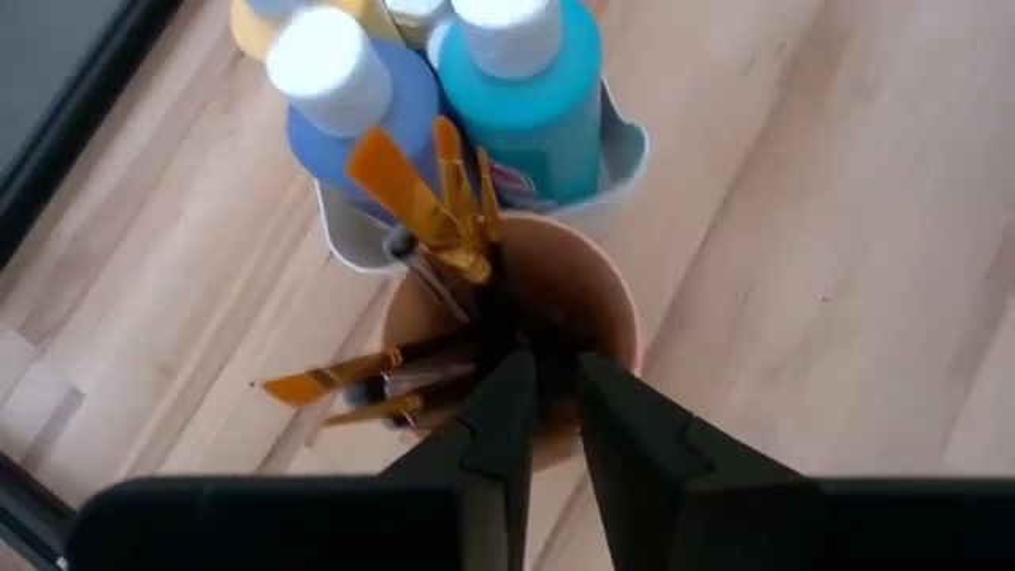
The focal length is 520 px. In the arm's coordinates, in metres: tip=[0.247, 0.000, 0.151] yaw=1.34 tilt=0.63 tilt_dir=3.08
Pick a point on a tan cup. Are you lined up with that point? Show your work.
Tan cup: at (540, 324)
Where the gripper would land if it went straight down: (571, 410)
Offset right in the picture ~ -0.008 m
Offset up in the picture ~ 0.022 m
Picture right, in the arm's axes = (cos(yaw), sin(yaw)) = (cos(1.34), sin(1.34)) = (0.229, 0.973)
Picture up, in the arm's axes = (-sin(yaw), cos(yaw)) = (-0.973, 0.229)
Move = offset right * picture right + offset up * picture up = -0.008 * (0.229, 0.973) + 0.022 * (-0.973, 0.229) = (-0.023, -0.003) m
Target = tip + move = (0.247, 0.000) + (-0.023, -0.003) = (0.224, -0.003) m
Length of the move = sqrt((-0.023)**2 + (-0.003)**2) = 0.023 m
Lined up (within 0.02 m)? 0.023 >= 0.02, so no
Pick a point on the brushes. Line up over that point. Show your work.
Brushes: at (422, 200)
Where the gripper would land if it went straight down: (571, 410)
Offset right in the picture ~ -0.031 m
Offset up in the picture ~ 0.042 m
Picture right, in the arm's axes = (cos(yaw), sin(yaw)) = (cos(1.34), sin(1.34)) = (0.229, 0.973)
Picture up, in the arm's axes = (-sin(yaw), cos(yaw)) = (-0.973, 0.229)
Move = offset right * picture right + offset up * picture up = -0.031 * (0.229, 0.973) + 0.042 * (-0.973, 0.229) = (-0.048, -0.021) m
Target = tip + move = (0.247, 0.000) + (-0.048, -0.021) = (0.199, -0.021) m
Length of the move = sqrt((-0.048)**2 + (-0.021)**2) = 0.052 m
Lined up before moving (within 0.02 m)? 0.052 >= 0.02, so no
